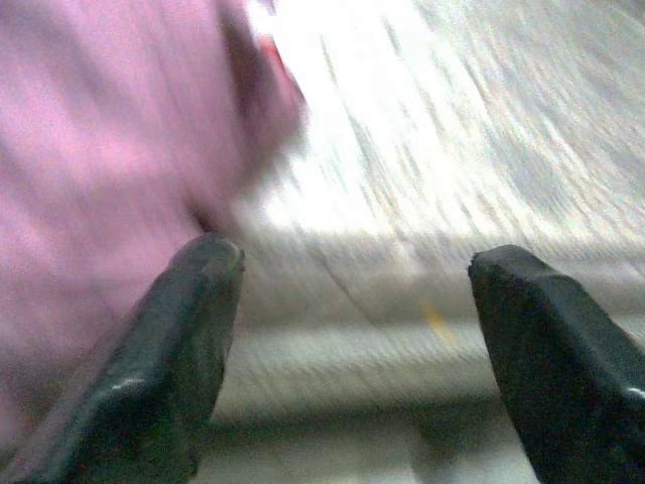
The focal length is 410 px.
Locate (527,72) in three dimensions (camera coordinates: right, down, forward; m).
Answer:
(0.214, -0.172, 0.424)

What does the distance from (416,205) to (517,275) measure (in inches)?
7.06

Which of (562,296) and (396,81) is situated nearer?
(562,296)

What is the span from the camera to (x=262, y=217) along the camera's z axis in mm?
213

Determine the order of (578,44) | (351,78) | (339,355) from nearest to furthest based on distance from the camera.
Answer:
(339,355)
(351,78)
(578,44)

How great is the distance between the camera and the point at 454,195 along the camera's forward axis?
27.0 centimetres

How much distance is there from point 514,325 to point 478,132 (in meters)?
0.278

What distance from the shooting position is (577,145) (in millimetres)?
356

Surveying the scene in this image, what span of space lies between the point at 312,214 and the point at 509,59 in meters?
0.335

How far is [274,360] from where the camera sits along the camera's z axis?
0.873ft

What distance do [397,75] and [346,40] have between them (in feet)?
0.187

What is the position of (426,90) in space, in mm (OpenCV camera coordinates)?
(88, -123, 343)

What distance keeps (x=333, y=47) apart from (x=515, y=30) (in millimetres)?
278

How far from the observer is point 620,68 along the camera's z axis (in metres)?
0.511

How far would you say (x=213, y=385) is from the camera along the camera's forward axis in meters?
0.077

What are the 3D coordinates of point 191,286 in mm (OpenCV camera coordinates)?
(-22, 8, 71)

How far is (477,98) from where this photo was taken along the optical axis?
358mm

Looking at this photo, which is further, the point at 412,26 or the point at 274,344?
the point at 412,26

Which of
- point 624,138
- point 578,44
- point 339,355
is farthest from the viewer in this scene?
point 578,44

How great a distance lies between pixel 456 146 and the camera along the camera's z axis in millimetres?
303

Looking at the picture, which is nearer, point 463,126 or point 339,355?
point 339,355

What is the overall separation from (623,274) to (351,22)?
312 millimetres

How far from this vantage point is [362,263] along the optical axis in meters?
0.234
